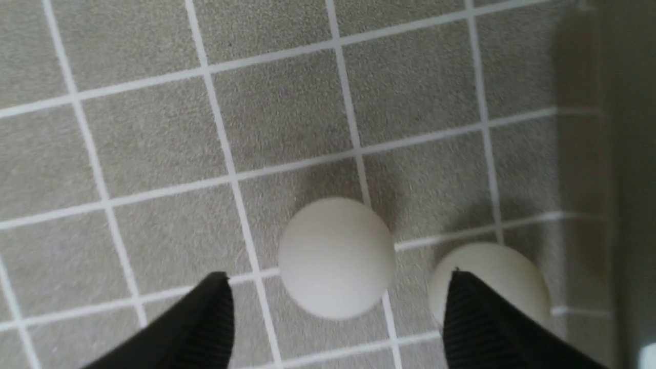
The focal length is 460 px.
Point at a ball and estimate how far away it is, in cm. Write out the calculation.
Location: (335, 252)
Endpoints: (306, 311), (365, 206)
Apparent span = sqrt((365 - 306)^2 + (311 - 206)^2) = 120 px
Physical span: about 3.9 cm
Depth = focal length * physical span / apparent span = 460 * 3.9 / 120 = 14.9 cm
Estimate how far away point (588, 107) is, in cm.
16.9
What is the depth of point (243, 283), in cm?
17.9
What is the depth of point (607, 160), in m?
0.172
